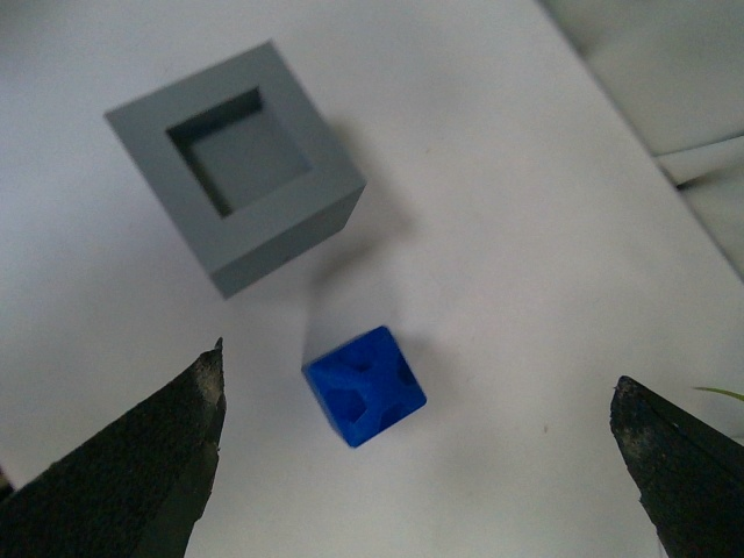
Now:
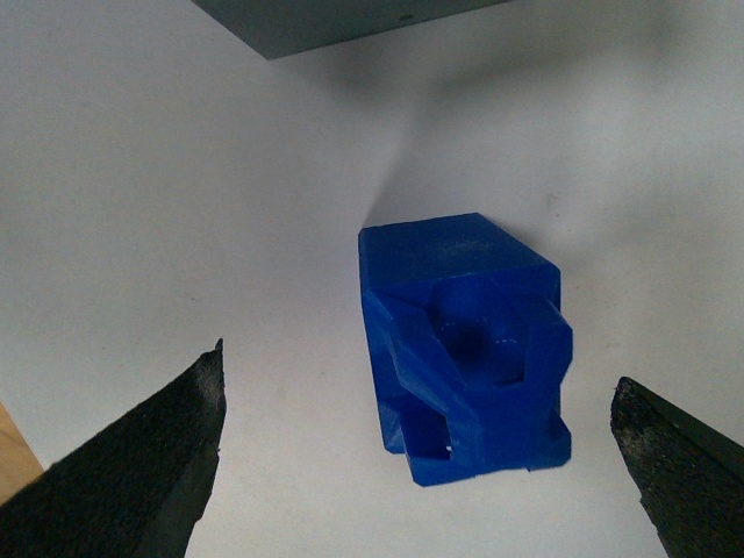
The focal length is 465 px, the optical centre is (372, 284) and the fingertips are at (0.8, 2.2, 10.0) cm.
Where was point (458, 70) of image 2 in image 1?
[321, 272]
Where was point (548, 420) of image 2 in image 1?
[398, 371]
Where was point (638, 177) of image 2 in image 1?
[431, 285]
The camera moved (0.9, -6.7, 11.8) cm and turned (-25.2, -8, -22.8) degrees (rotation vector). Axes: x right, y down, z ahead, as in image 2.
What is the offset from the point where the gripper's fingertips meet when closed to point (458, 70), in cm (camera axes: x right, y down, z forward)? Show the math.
Same point in image 1: (321, 272)
Lens distortion: small, but the parallax is too slight for a reliable depth
Depth ≈ 15.1 cm
Right of the camera = (x − centre x) × depth / focal length = (458 − 372) × 15.1 / 465 = 2.8 cm
Down from the camera = (y − centre y) × depth / focal length = (70 − 284) × 15.1 / 465 = -6.9 cm
From the fingertips = (right, down, depth) − fingertips = (2.8, -6.9, 15.1) − (0.8, 2.2, 10.0) = (2.0, -9.1, 5.1) cm
If I closed now, would that point be between the fingertips? no
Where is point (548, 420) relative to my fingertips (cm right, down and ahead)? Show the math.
Same point in image 1: (398, 371)
Lens distortion: small
Without the rotation = (398, 371) rotated by (25.2, 8, 22.8) degrees = (469, 185)
Disparity in y = 185 − 420 = -235 px
Pixels from centre = 185 − 284 = -99 px
Depth = (focal length × move down − pixels from centre × move ahead) / disparity = (465 × (-6.7) − (-99) × 11.8) / (-235) = (-3115.5 − (-1168.2)) / (-235) = -1947.3 / (-235) = 8.3 cm
Right of the camera = (x − centre x) × depth / focal length = (548 − 372) × 8.3 / 465 = 3.1 cm
Down from the camera = (y − centre y) × depth / focal length = (420 − 284) × 8.3 / 465 = 2.4 cm
From the fingertips = (right, down, depth) − fingertips = (3.1, 2.4, 8.3) − (0.8, 2.2, 10.0) = (2.3, 0.2, -1.7) cm
If I closed now, would that point be between the fingertips? maybe
